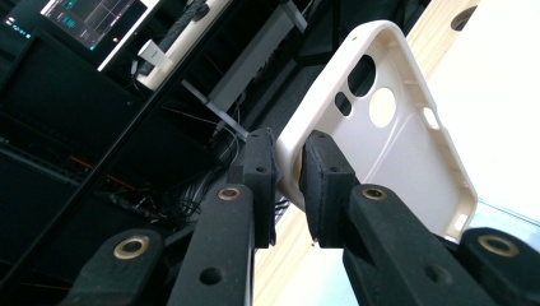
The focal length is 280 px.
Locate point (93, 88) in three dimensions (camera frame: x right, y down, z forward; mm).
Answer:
(-807, -295, 1258)

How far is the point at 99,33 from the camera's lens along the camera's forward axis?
1188mm

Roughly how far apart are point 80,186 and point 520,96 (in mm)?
985

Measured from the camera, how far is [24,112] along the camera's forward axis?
4.155ft

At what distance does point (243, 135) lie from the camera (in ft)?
5.581

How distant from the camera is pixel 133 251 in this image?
5.9cm

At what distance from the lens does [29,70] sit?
115.0 cm

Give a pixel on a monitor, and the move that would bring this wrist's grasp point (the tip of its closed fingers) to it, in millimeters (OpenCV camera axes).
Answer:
(89, 19), offset (-766, -562, 1041)

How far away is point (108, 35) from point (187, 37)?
0.412 m

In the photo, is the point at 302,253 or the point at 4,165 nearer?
the point at 302,253

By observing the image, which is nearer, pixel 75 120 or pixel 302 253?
pixel 302 253

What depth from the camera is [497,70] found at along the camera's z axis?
31.4 centimetres

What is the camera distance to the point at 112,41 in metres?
1.221

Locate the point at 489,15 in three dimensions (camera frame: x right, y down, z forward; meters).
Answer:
(0.288, -0.179, 0.359)

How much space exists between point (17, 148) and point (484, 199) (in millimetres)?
1752

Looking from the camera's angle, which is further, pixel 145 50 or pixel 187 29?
pixel 187 29

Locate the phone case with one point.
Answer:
(389,128)

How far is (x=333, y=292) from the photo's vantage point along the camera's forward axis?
0.301 metres

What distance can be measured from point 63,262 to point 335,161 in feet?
4.325
